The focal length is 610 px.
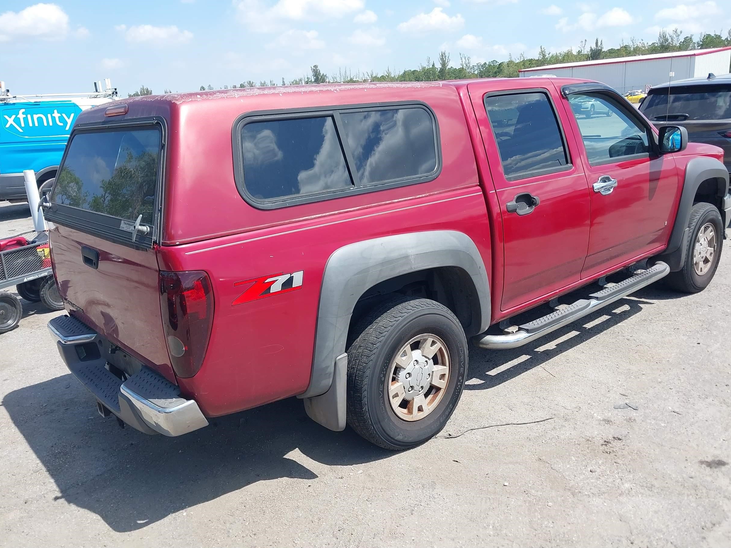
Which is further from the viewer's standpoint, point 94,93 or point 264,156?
point 94,93

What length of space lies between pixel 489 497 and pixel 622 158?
2.85m

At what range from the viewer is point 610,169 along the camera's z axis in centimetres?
449

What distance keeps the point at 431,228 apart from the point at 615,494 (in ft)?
5.44

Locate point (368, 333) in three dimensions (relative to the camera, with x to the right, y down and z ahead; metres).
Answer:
(0.01, 0.32, 3.25)

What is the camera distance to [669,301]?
5720 millimetres

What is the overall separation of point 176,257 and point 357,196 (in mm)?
1013

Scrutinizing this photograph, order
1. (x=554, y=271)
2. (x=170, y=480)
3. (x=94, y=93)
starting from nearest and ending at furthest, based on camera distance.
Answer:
(x=170, y=480) → (x=554, y=271) → (x=94, y=93)

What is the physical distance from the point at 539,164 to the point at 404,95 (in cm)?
115

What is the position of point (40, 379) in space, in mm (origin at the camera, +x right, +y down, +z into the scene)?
(-2565, 835, 4774)

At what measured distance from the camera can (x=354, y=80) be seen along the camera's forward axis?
4095 millimetres

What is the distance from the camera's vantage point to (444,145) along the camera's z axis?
3.57m

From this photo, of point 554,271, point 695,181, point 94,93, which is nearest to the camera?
point 554,271

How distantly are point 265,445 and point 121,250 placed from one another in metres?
1.51

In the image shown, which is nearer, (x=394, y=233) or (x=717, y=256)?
(x=394, y=233)

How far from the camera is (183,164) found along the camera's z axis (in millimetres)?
2640

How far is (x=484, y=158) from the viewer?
3721 mm

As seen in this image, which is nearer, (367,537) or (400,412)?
(367,537)

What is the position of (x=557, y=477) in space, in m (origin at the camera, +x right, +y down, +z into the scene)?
(1.02, 1.08, 3.23)

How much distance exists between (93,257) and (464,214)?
81.0 inches

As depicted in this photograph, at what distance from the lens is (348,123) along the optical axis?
321 cm

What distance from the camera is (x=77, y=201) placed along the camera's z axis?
353 centimetres

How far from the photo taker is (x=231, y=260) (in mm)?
2668
